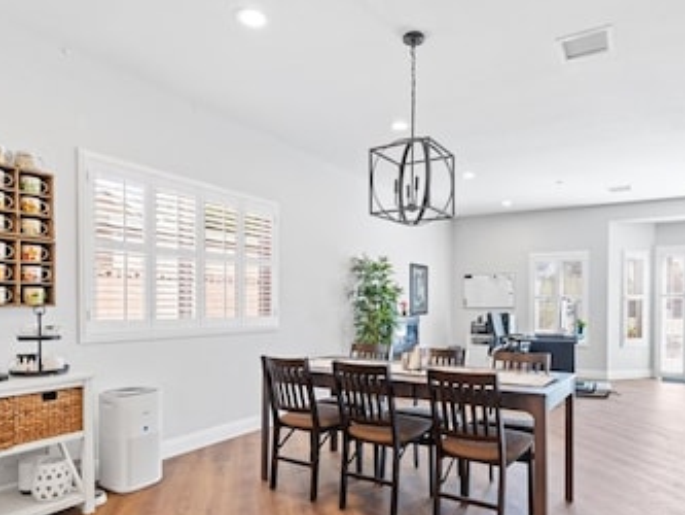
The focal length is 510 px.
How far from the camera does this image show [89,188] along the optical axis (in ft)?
11.7

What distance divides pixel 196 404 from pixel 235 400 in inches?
16.9

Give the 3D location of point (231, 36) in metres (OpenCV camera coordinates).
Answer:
(-0.66, -1.31, 3.27)

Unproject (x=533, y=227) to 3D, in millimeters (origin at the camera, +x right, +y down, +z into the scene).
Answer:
(3283, -454, 8555)

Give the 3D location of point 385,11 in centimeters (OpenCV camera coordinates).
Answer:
(25, -132, 292)

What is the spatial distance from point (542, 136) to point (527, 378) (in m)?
2.81

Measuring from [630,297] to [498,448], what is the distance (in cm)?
678

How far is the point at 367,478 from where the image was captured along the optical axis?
294 centimetres

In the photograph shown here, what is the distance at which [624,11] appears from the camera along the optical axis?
283cm

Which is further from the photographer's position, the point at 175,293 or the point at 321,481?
the point at 175,293

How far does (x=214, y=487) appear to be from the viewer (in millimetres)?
3326

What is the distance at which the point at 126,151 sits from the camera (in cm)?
384

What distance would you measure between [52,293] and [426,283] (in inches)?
235

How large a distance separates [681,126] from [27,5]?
4.98 m

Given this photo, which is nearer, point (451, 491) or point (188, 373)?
point (451, 491)

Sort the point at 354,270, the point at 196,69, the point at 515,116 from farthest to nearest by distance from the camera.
the point at 354,270, the point at 515,116, the point at 196,69

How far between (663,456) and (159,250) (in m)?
4.32

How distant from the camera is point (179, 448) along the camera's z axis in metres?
4.00

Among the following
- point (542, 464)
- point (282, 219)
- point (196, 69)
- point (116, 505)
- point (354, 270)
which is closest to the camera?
point (542, 464)

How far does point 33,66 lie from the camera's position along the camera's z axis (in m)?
3.38

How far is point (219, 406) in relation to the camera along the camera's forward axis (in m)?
4.38

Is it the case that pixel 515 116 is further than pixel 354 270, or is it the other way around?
pixel 354 270

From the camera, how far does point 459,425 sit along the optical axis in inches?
105
